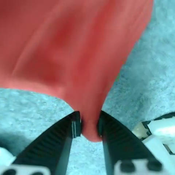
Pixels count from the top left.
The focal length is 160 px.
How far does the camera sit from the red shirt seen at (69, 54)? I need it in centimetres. Approximately 13.0 cm
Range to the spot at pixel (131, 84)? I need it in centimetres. Approximately 17.6 cm
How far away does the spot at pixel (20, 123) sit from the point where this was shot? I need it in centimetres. Approximately 17.5 cm
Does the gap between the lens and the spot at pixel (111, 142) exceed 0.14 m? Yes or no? No
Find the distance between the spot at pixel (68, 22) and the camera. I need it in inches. Approximately 4.7 in
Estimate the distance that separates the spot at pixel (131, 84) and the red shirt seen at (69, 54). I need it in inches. Approximately 3.2 in
